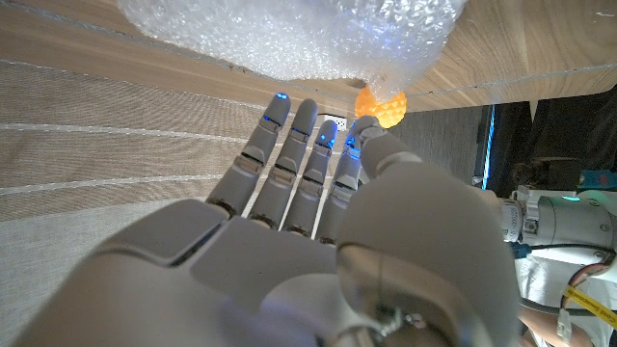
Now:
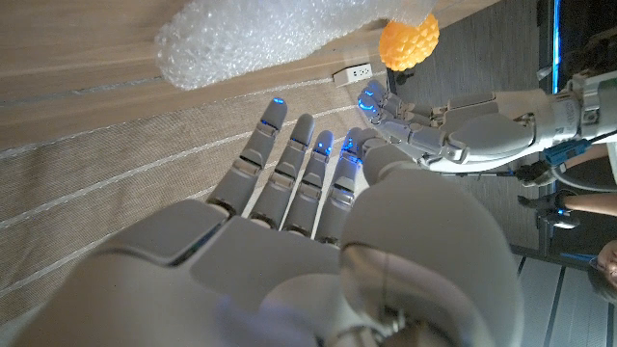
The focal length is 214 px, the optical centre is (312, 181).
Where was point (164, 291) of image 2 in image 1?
on the gripper
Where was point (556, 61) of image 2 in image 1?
[485, 176]
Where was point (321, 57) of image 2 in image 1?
[304, 92]
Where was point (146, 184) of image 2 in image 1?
[61, 147]
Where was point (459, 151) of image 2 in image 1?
moved
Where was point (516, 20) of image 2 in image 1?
[463, 132]
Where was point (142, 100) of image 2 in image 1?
[93, 52]
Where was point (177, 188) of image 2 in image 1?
[103, 165]
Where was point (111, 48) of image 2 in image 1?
out of view
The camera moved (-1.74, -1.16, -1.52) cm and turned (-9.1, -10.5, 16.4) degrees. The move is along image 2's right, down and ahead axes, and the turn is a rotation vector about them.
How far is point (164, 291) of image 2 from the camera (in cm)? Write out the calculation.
Match in image 1: it moves with the camera, so can't triangulate
Depth by eye ≈ 5.1 cm
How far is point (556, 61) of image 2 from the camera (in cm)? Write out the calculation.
Match in image 1: (485, 176)
Lens distortion: small, but non-square pixels can throw off triangulation
Depth by eye ≈ 121.2 cm
